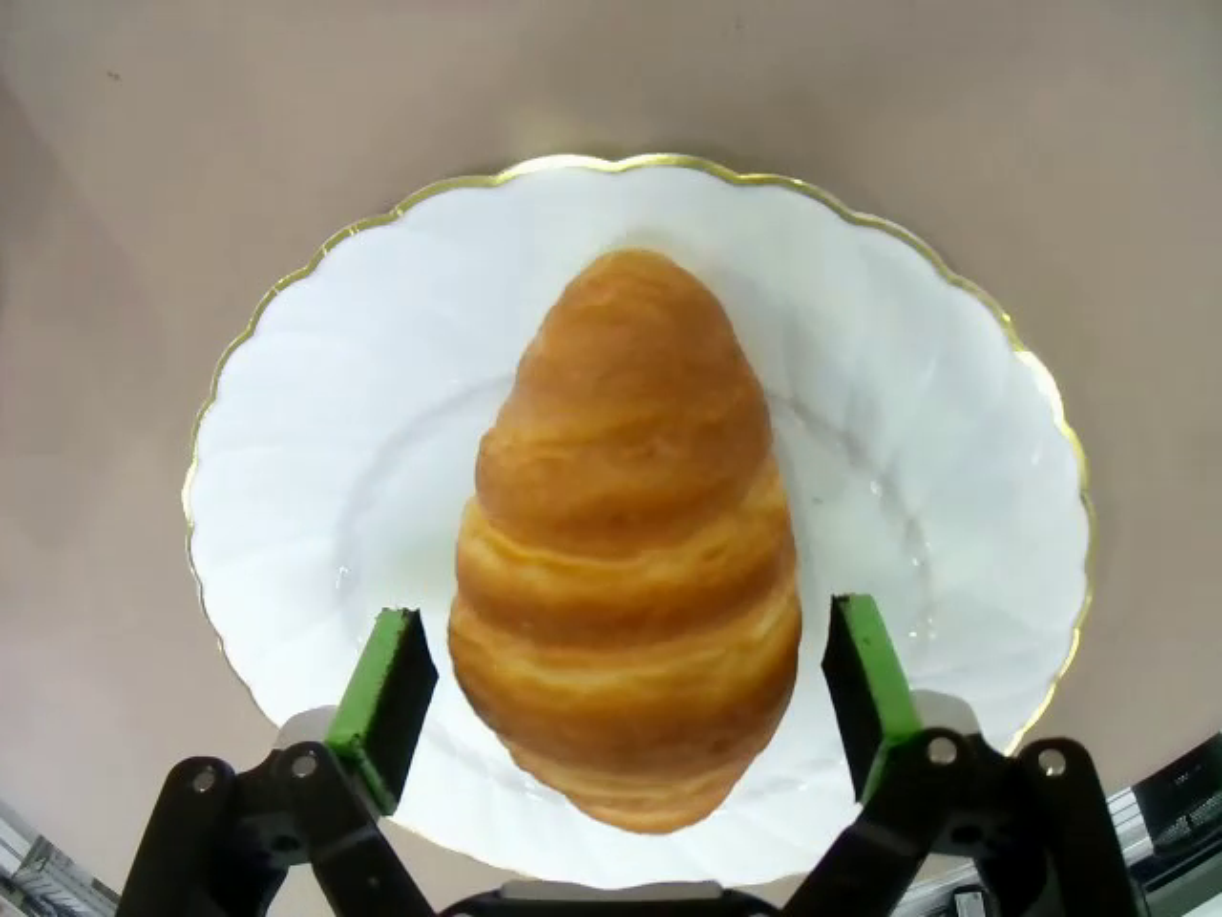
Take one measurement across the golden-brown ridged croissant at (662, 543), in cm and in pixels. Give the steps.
Physical size ≈ 5.6 cm
Edge pixels: (463, 525), (794, 555)
Size in pixels = sqrt((794 - 463)^2 + (555 - 525)^2) = 332 px
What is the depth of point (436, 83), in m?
0.107
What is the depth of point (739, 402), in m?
0.107
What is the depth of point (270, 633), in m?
0.172
